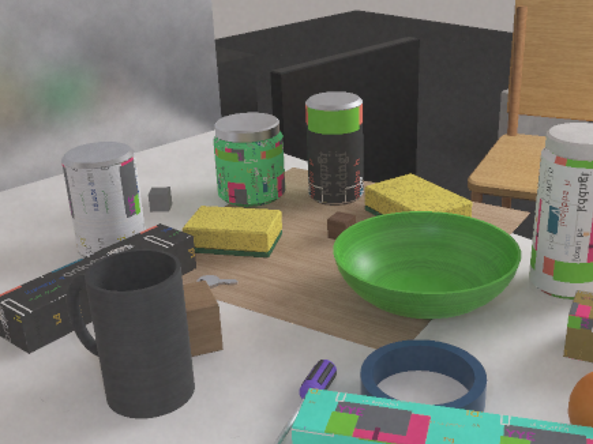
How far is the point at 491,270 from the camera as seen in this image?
0.74 m

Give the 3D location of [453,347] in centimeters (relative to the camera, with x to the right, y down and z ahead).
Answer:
(12.3, 9.9, 62.2)

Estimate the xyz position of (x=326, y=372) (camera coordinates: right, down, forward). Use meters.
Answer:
(0.023, 0.116, 0.611)

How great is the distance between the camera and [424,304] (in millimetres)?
654

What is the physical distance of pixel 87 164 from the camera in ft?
2.60

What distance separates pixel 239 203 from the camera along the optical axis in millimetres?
950

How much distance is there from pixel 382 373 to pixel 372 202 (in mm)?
322

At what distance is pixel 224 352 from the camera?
67.3 cm

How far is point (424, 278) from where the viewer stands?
767 mm

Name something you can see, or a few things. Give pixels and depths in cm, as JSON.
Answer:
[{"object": "jar", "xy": [250, 160], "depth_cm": 92.5}, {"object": "mug", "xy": [137, 330], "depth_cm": 56.3}, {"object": "cube", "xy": [160, 199], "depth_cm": 94.7}, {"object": "bowl", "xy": [427, 262], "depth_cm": 78.6}]

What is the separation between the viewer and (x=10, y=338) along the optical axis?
0.69m

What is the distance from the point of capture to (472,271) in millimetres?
761
